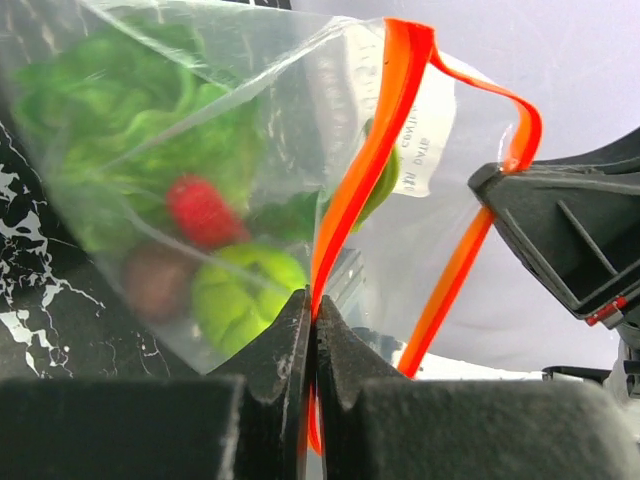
Estimate how far from the lens point [58, 235] is. Report lengths in cm. Leave out the unit.
32.4
Answer this for the image: point [477, 230] closer to the camera than point [27, 313]?
Yep.
Pick the farther one: point [463, 371] or point [503, 230].
point [463, 371]
